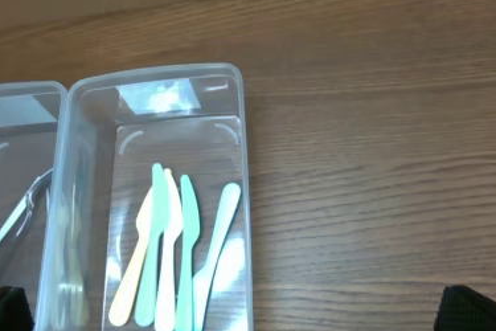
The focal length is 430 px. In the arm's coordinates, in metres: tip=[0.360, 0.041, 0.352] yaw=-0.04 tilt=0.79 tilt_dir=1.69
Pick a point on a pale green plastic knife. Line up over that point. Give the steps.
Pale green plastic knife: pixel (147, 291)
Where the gripper would land: (285, 305)
Gap right in the image ≈ -0.145 m
Gap up in the image ≈ 0.012 m
Image right, in the arm's axes = (cos(yaw), sin(yaw)) = (cos(-0.04), sin(-0.04)) = (0.999, -0.040)
Image up, in the arm's axes = (-sin(yaw), cos(yaw)) = (0.040, 0.999)
Move = gap right · image right + gap up · image up = -0.145 · (0.999, -0.040) + 0.012 · (0.040, 0.999) = (-0.144, 0.018) m
Target = tip + move = (0.360, 0.041) + (-0.144, 0.018) = (0.216, 0.059) m
Length of the move = √((-0.144)² + 0.018²) = 0.145 m
Already lined up (within 0.02 m)? 0.145 ≥ 0.02, so no
